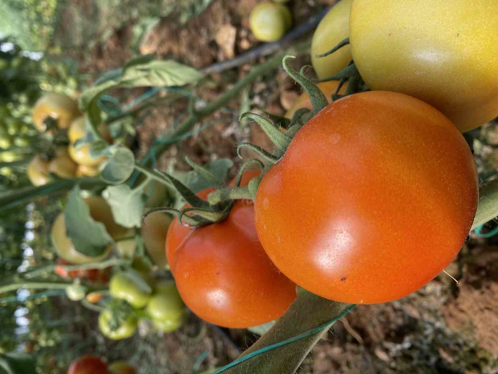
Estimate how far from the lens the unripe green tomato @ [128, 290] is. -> Along the camera's viewing axis, the unripe green tomato @ [128, 290] is 15.8 inches out.
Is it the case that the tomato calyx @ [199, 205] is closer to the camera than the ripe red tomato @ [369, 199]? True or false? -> False.
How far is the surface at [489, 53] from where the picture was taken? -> In this image, the depth of the surface at [489, 53] is roughly 6.7 inches.
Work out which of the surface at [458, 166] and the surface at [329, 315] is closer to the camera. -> Depth-wise, of the surface at [458, 166] and the surface at [329, 315], the nearer is the surface at [458, 166].
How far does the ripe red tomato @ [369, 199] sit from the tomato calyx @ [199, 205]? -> Going straight from the tomato calyx @ [199, 205] to the ripe red tomato @ [369, 199] covers 3.4 inches.
